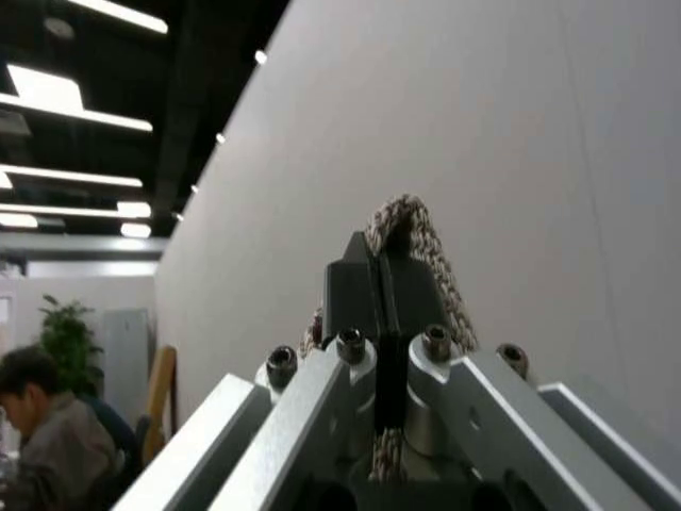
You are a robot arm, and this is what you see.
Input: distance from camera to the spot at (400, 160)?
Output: About 80.6 centimetres from the camera.
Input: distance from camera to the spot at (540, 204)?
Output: About 54.0 centimetres from the camera.
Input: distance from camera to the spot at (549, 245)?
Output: About 52.5 centimetres from the camera.
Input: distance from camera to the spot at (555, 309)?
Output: About 50.7 centimetres from the camera.
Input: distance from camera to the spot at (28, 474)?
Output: About 129.3 centimetres from the camera.
